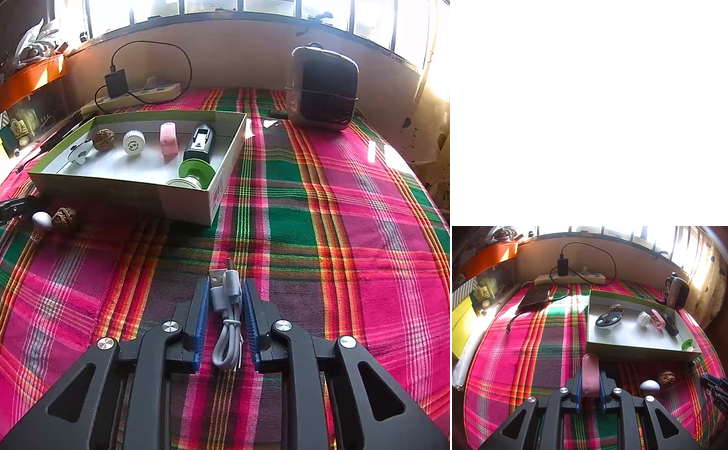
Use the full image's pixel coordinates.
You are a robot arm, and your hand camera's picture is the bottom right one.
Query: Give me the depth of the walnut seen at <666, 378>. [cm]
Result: 10.7 centimetres
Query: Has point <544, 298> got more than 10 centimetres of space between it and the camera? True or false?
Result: true
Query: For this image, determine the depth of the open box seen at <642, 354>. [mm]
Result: 125 millimetres
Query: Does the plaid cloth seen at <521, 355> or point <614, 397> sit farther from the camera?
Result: the plaid cloth seen at <521, 355>
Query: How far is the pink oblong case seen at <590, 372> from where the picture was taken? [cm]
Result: 10.5 centimetres
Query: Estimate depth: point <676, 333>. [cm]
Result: 18.8 centimetres
